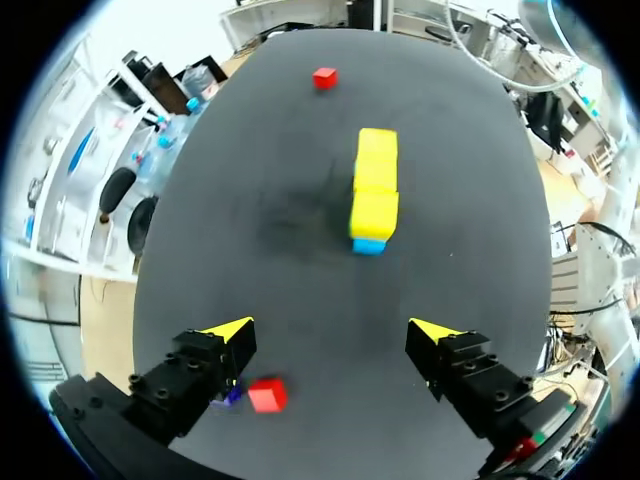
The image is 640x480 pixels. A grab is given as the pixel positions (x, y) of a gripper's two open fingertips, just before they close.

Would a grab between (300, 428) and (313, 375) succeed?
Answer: No

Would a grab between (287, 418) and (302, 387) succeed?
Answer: No

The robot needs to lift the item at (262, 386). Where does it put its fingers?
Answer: [[274, 413], [278, 371]]

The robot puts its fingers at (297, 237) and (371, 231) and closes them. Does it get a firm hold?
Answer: No

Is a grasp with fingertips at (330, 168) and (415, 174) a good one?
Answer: Yes

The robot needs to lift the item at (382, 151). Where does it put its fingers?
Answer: [[341, 188], [401, 195]]

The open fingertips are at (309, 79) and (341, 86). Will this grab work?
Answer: Yes

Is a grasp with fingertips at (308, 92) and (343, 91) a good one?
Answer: No

